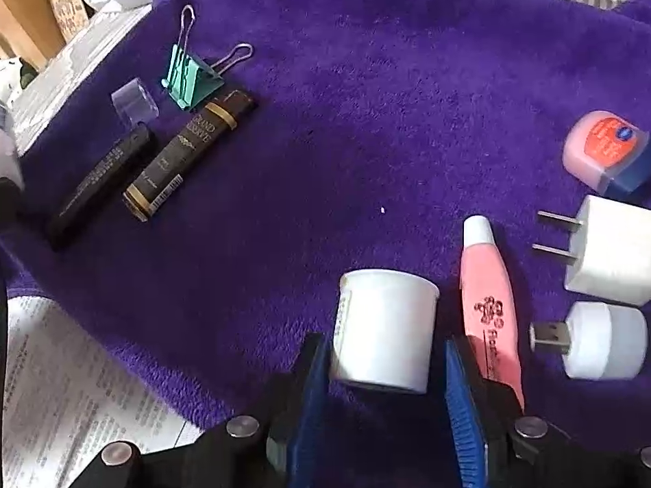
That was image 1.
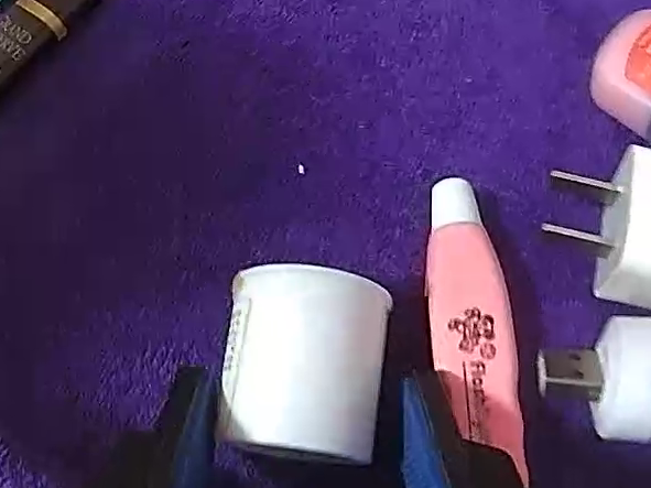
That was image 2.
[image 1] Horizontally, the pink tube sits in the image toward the right.
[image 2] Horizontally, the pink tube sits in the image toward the right.
